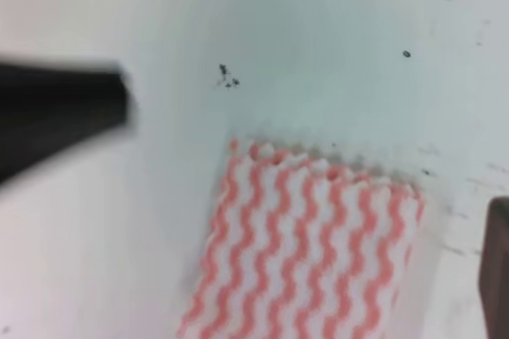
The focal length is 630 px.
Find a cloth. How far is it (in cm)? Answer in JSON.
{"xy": [307, 250], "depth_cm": 31.8}
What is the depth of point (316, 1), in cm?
33.5
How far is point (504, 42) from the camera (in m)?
0.315
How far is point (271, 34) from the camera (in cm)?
33.7
